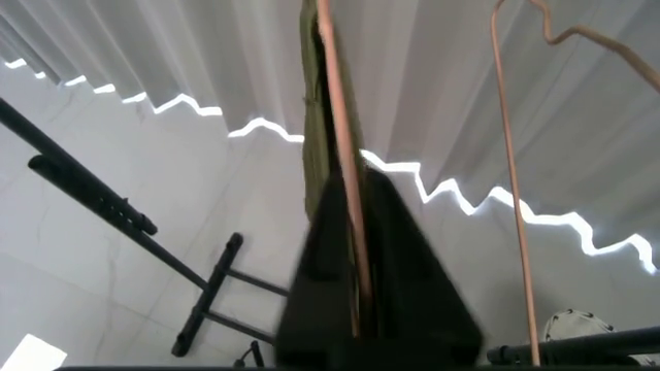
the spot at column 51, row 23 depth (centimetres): 122.5
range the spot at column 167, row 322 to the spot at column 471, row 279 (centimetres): 98.3
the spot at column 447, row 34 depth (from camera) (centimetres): 75.6
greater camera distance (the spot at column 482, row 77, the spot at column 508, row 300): spot at column 508, row 300
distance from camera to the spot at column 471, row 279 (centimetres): 108.7
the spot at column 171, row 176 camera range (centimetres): 129.2
